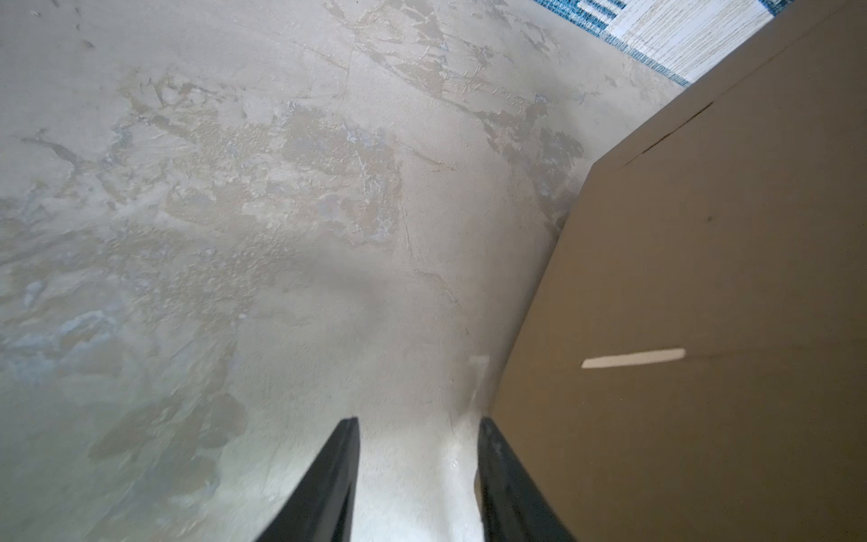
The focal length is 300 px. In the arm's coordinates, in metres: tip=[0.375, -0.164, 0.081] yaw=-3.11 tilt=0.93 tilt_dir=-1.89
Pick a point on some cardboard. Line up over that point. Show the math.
Cardboard: pixel (709, 256)
Where the gripper would land: (356, 421)
Gap right in the picture ≈ 0.090 m
Gap up in the picture ≈ 0.053 m
Picture right, in the arm's axes = (cos(yaw), sin(yaw)) = (cos(-3.11), sin(-3.11)) = (-1.000, -0.032)
Picture up, in the arm's axes = (-sin(yaw), cos(yaw)) = (0.032, -1.000)
Move = gap right × picture right + gap up × picture up = 0.090 × (-1.000, -0.032) + 0.053 × (0.032, -1.000) = (-0.088, -0.056) m
New position = tip + move = (0.375, -0.164) + (-0.088, -0.056) = (0.287, -0.220) m
Length of the move = √((-0.088)² + (-0.056)²) = 0.104 m
Lined up before the move (within 0.02 m)? 0.104 ≥ 0.02, so no
